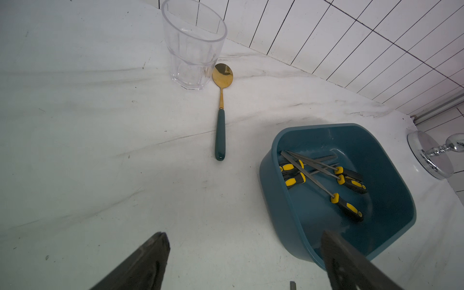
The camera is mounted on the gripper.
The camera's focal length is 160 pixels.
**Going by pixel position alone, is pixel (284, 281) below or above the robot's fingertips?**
Below

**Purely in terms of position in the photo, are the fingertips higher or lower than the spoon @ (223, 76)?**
Lower

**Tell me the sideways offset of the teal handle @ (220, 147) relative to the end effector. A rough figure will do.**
3 cm left

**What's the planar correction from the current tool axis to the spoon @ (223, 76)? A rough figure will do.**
3 cm left and 6 cm up

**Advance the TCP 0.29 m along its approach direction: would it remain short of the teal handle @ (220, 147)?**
No

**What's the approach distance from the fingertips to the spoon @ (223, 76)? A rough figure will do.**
25 cm

